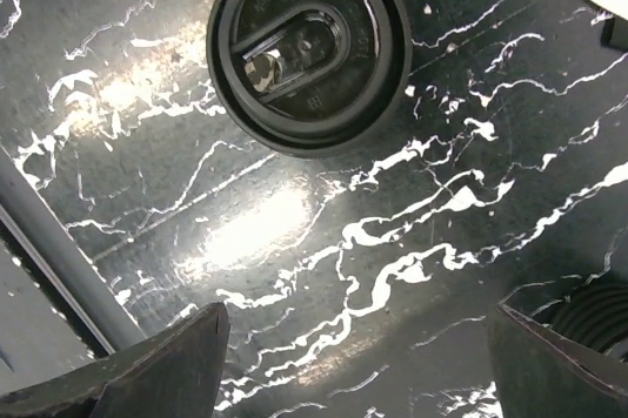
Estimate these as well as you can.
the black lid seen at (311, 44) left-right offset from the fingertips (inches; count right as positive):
-0.7
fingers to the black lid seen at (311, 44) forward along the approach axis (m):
0.108
